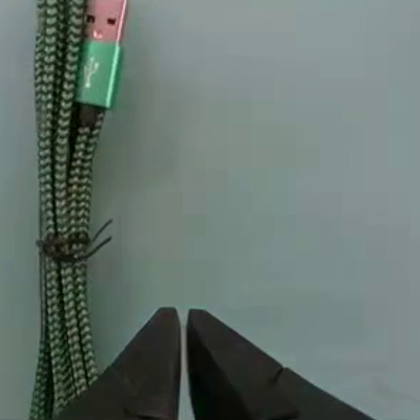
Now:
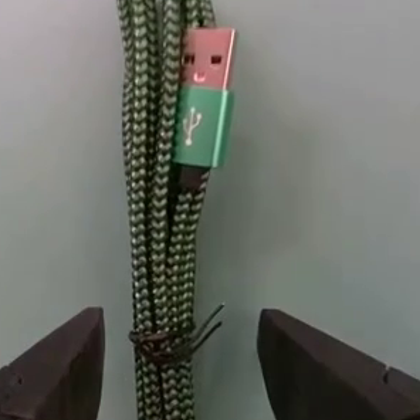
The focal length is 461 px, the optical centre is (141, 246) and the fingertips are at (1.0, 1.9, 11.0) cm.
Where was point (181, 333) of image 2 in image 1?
[78, 241]
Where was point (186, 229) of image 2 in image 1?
[84, 157]
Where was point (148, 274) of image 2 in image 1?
[52, 190]
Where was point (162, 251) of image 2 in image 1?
[64, 172]
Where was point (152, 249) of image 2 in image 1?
[56, 169]
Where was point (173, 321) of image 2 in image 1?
[72, 231]
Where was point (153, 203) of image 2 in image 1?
[58, 132]
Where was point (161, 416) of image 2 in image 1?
[60, 306]
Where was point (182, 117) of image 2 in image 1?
[83, 65]
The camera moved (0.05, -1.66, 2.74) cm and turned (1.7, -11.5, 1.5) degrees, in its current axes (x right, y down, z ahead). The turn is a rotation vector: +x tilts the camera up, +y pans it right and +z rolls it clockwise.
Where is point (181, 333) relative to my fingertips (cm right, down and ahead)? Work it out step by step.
In image 1: (78, 241)
Lens distortion: small
With the camera's turn undone = (78, 241) rotated by (-1.7, 11.5, -1.5) degrees = (171, 255)
Disparity in y = 255 - 333 = -78 px
Pixels from centre = 255 - 246 = 9 px
Depth = (focal length · move down - pixels from centre · move ahead) / disparity = (461 · (-1.66) - 9 · 2.74) / (-78) = (-765.26 - 24.66) / (-78) = -789.92 / (-78) = 10.1 cm
Right of the camera = (x - centre x) · depth / focal length = (181 - 141) · 10.1 / 461 = 0.9 cm
Down from the camera = (y - centre y) · depth / focal length = (333 - 246) · 10.1 / 461 = 1.9 cm
Offset = (right, down, depth) - fingertips = (0.9, 1.9, 10.1) - (1.0, 1.9, 11.0) = (-0.1, 0.0, -0.9) cm
Between the fingers? yes
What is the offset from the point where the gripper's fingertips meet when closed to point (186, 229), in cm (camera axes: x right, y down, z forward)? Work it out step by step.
In image 1: (84, 157)
Lens distortion: small
With the camera's turn undone = (84, 157) rotated by (-1.7, 11.5, -1.5) degrees = (175, 172)
Disparity in y = 172 - 229 = -57 px
Pixels from centre = 172 - 246 = -74 px
Depth = (focal length · move down - pixels from centre · move ahead) / disparity = (461 · (-1.66) - (-74) · 2.74) / (-57) = (-765.26 - (-202.76)) / (-57) = -562.5 / (-57) = 9.9 cm
Right of the camera = (x - centre x) · depth / focal length = (186 - 141) · 9.9 / 461 = 1.0 cm
Down from the camera = (y - centre y) · depth / focal length = (229 - 246) · 9.9 / 461 = -0.4 cm
Offset = (right, down, depth) - fingertips = (1.0, -0.4, 9.9) - (1.0, 1.9, 11.0) = (0.0, -2.3, -1.1) cm
Between the fingers? no
